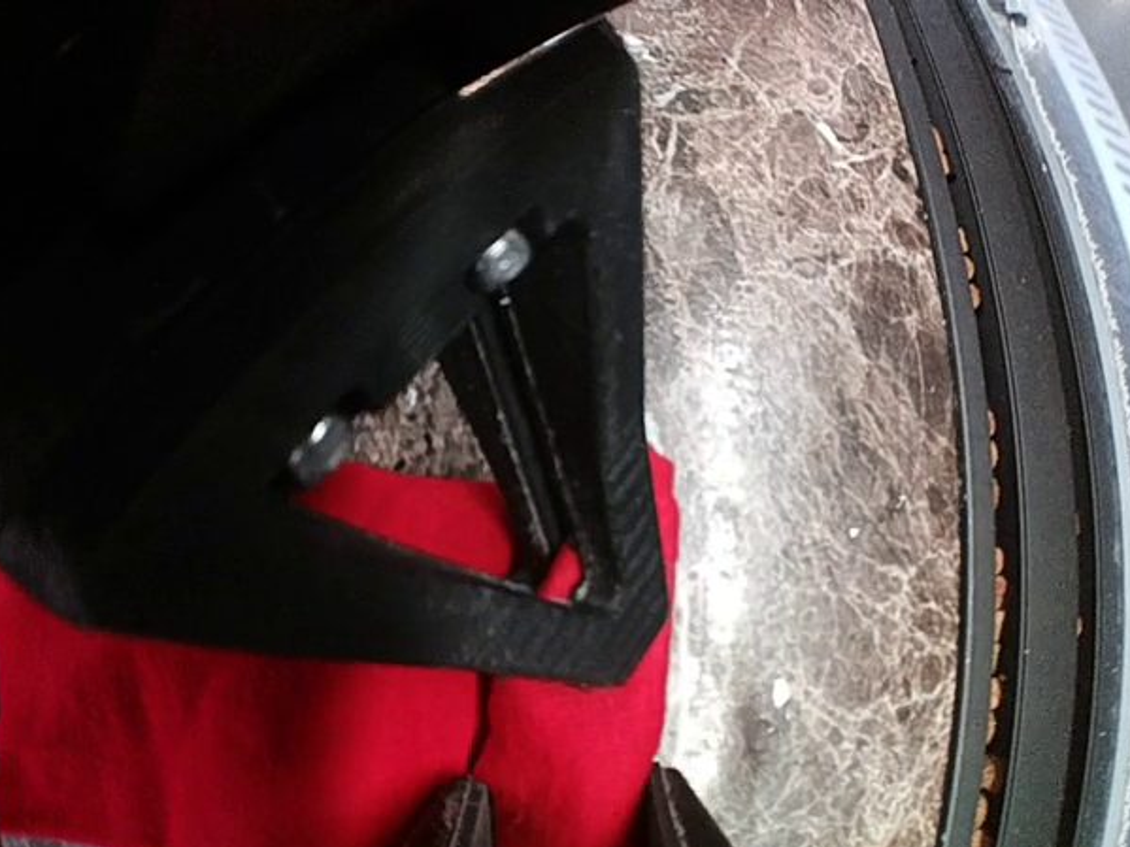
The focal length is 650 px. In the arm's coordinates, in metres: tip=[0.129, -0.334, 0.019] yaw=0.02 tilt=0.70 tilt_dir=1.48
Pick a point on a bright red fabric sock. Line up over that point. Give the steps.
Bright red fabric sock: pixel (274, 774)
Going straight down, the gripper lands at: (564, 793)
Offset right in the image ≈ -0.045 m
Offset up in the image ≈ 0.002 m
Image right, in the arm's axes = (cos(yaw), sin(yaw)) = (cos(0.02), sin(0.02)) = (1.000, 0.020)
Image up, in the arm's axes = (-sin(yaw), cos(yaw)) = (-0.020, 1.000)
Move = offset right * image right + offset up * image up = -0.045 * (1.000, 0.020) + 0.002 * (-0.020, 1.000) = (-0.045, 0.001) m
Goal = tip + move = (0.129, -0.334) + (-0.045, 0.001) = (0.084, -0.333) m
Distance to move = sqrt((-0.045)^2 + 0.001^2) = 0.045 m
Lined up before the move (within 0.02 m)? 0.045 >= 0.02, so no
